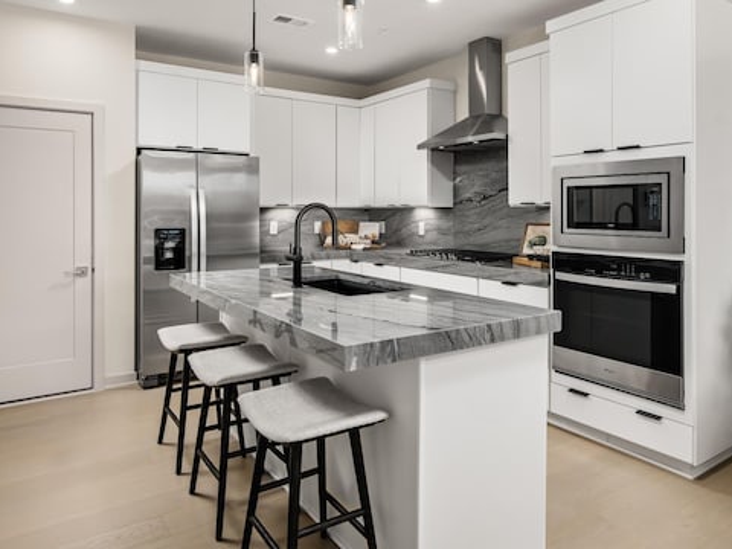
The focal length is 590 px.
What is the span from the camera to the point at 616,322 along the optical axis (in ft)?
10.4

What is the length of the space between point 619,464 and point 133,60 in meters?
4.27

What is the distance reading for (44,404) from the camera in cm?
409

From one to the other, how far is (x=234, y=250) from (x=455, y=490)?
128 inches

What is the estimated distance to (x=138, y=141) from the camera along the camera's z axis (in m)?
4.48

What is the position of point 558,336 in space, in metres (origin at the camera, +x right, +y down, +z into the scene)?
(1.16, 0.37, 3.51)

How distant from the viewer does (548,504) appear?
2639 mm

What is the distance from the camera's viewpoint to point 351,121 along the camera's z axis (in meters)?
5.82

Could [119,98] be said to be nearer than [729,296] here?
No

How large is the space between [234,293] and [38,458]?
1662 mm

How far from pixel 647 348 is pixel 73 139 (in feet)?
13.2

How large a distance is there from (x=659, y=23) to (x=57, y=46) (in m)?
3.88

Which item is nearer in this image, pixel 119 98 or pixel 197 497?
pixel 197 497

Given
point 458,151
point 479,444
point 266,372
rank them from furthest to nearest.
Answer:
point 458,151 > point 266,372 > point 479,444

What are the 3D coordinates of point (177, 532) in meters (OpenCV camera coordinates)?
(-0.78, 1.06, 2.41)

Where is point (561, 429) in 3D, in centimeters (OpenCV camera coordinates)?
(119, 94, 356)

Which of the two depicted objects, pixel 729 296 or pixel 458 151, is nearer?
pixel 729 296

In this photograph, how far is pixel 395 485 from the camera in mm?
1932

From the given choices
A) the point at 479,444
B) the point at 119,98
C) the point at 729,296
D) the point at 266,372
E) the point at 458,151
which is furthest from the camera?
the point at 458,151

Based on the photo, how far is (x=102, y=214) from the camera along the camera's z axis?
4.37m

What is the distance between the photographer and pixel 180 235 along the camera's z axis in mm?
4508

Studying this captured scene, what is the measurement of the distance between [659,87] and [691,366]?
1394 millimetres

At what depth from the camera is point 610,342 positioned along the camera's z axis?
3209 mm
